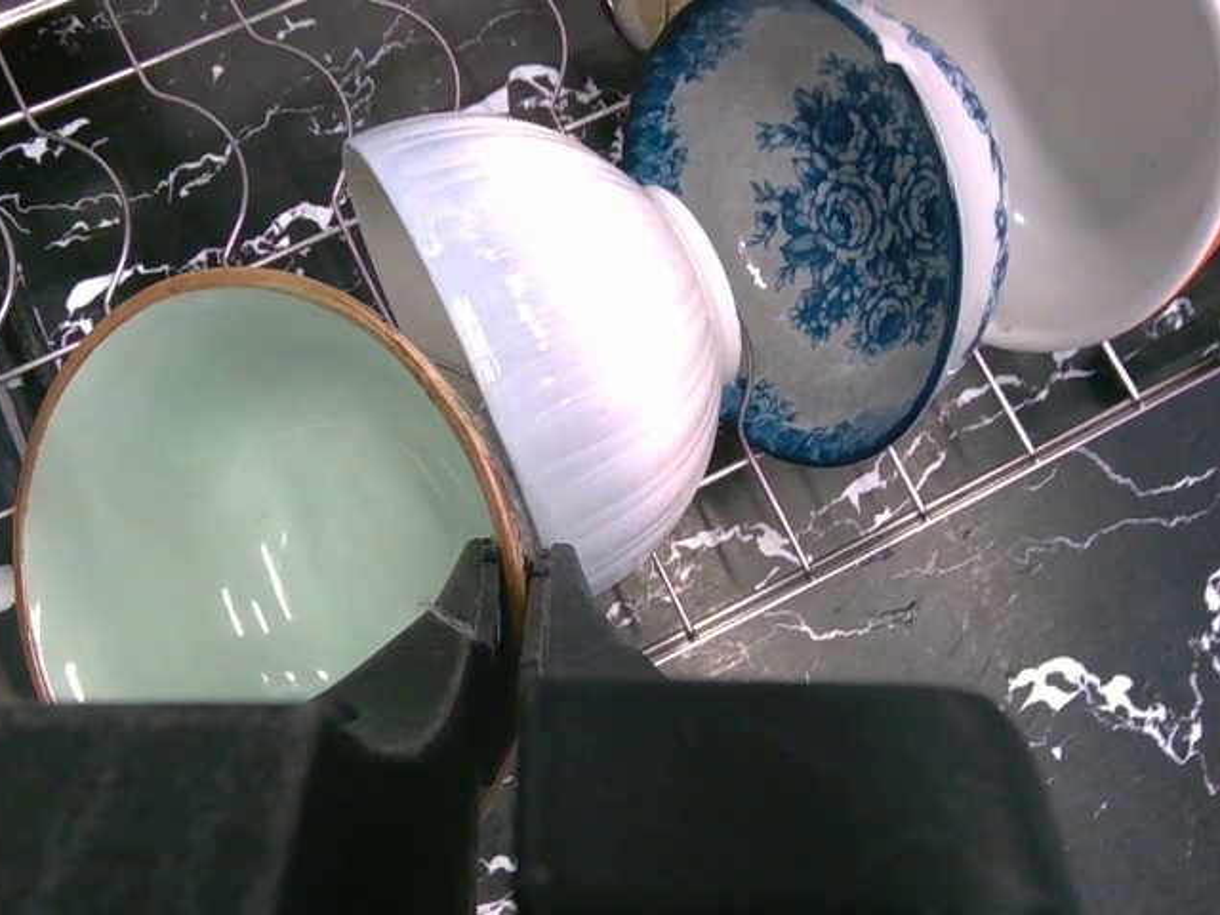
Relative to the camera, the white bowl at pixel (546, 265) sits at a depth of 155 millimeters.
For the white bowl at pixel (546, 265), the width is 94 millimeters.
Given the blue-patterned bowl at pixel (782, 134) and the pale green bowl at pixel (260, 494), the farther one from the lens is the blue-patterned bowl.
